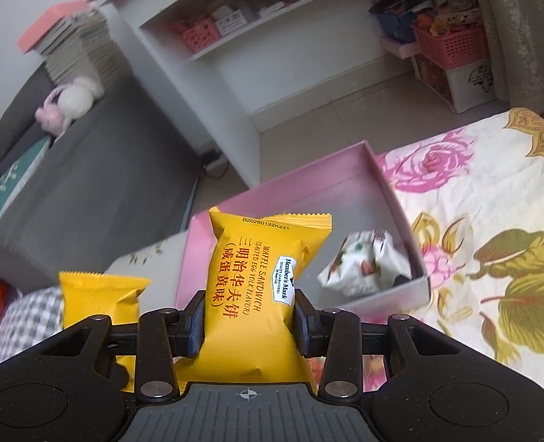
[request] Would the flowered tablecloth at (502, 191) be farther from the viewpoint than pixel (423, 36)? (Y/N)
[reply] N
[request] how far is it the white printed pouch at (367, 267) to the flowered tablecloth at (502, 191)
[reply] 18.1 centimeters
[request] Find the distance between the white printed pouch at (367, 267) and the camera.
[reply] 24.7 centimeters
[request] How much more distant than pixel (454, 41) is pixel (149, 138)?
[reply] 32.6 centimeters
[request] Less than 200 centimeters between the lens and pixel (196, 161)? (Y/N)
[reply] Y
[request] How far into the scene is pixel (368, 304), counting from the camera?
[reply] 23.0 centimeters
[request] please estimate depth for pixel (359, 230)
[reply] 33.1 centimeters
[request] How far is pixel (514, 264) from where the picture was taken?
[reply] 21.9 centimeters
